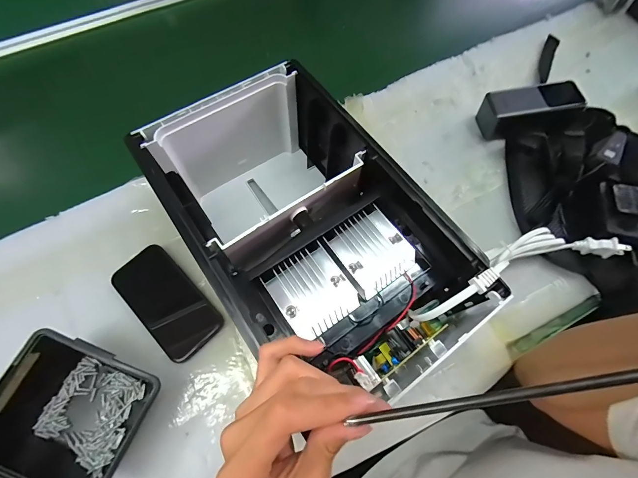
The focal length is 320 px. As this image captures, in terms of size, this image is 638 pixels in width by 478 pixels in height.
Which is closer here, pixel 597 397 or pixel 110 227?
pixel 597 397

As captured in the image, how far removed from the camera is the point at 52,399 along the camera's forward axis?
0.36 m

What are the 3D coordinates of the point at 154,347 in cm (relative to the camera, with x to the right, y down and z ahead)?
(-19.4, 12.7, 37.5)

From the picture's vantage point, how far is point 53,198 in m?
0.64

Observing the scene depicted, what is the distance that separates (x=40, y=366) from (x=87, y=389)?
0.176ft

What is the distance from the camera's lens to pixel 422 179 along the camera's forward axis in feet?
1.55

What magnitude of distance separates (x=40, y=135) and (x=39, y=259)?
1.044 feet

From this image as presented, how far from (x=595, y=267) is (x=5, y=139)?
3.102 feet

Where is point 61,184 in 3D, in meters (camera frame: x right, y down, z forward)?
(-0.518, -0.110, 0.642)

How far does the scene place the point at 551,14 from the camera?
62.3 cm

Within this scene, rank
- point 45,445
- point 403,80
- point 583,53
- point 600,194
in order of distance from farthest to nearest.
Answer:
point 583,53 → point 403,80 → point 600,194 → point 45,445

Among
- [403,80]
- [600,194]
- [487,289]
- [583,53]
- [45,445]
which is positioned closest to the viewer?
[487,289]

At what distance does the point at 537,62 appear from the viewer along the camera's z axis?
1.867 feet

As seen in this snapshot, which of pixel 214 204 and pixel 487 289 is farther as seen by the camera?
pixel 214 204

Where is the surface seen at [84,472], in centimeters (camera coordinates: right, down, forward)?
(-23.6, 23.6, 32.3)

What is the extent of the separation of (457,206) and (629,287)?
227 millimetres

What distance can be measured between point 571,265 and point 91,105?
87.3 centimetres

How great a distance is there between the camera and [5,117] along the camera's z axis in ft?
1.81

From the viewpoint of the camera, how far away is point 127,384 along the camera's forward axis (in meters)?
0.36

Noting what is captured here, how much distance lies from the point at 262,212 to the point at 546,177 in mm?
402

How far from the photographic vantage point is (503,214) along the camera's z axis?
1.484 ft

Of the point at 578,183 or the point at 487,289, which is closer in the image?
the point at 487,289

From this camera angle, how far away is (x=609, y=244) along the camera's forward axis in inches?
15.12
